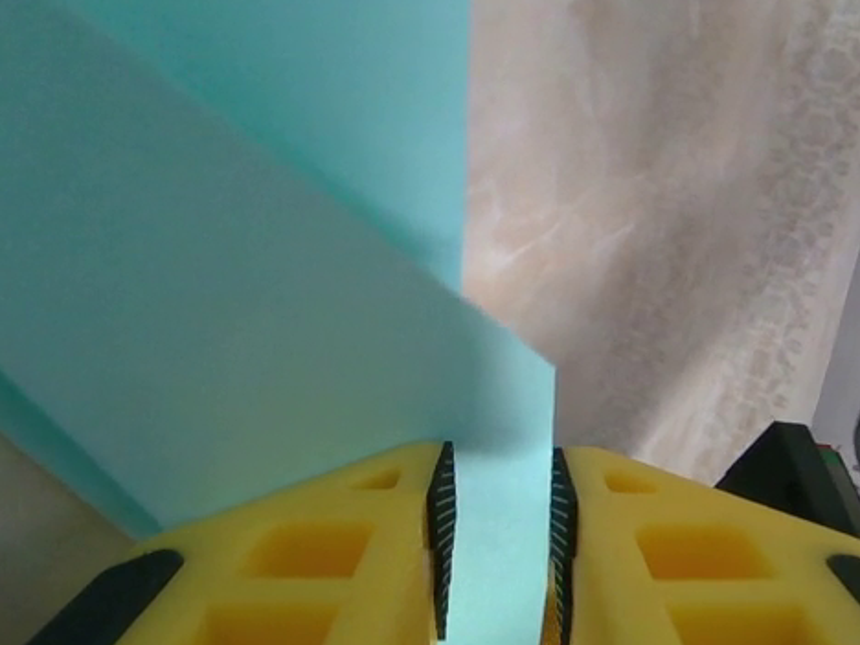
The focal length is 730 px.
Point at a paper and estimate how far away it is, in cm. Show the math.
Position in the image: (206, 324)
Endpoints: (74, 442), (296, 171)
Size in the image = sqrt((296 - 74)**2 + (442 - 171)**2) = 350 px
True size ~ 3.4 cm
Depth = focal length * true size / size in the image = 730 * 3.4 / 350 = 7.1 cm
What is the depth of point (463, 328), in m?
0.090
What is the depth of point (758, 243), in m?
0.285
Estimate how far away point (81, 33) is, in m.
0.059
